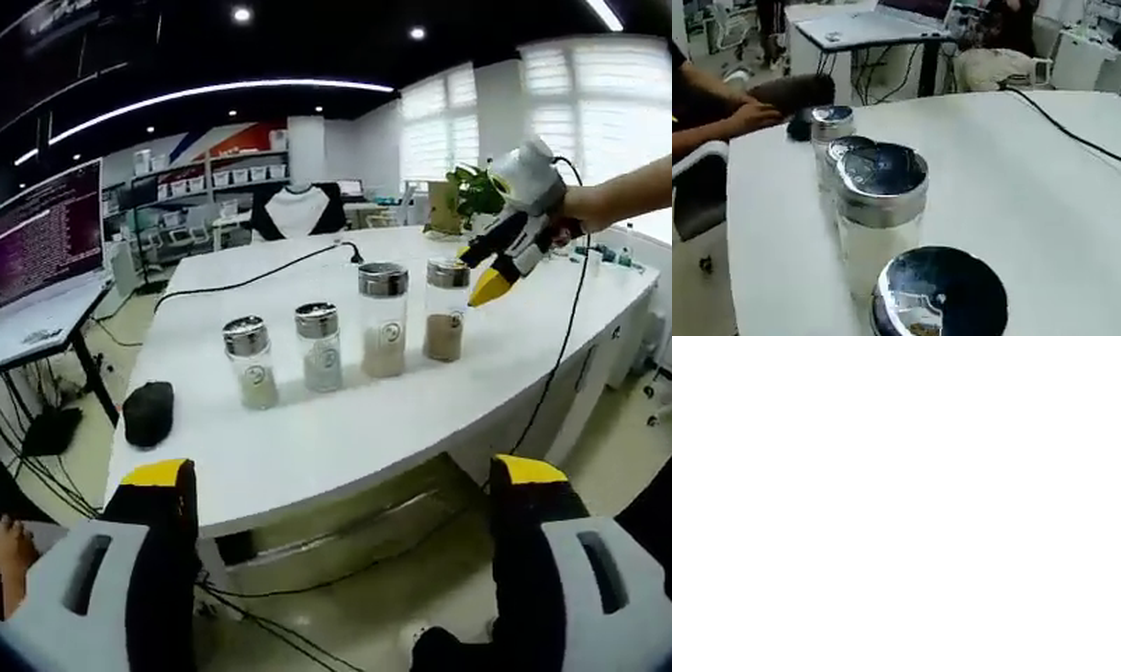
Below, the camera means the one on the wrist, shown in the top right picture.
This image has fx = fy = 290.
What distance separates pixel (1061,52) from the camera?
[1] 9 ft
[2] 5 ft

1

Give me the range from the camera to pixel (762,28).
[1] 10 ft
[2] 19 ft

1

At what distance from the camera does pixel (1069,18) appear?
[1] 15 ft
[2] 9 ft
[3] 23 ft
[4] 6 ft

1

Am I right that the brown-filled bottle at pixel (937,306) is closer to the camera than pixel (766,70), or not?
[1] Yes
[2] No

1

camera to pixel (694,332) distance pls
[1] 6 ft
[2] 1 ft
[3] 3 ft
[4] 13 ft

3

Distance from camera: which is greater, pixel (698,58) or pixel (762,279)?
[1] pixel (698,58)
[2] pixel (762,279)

1

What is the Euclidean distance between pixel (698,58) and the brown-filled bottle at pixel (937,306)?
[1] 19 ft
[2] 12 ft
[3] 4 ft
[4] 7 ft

1

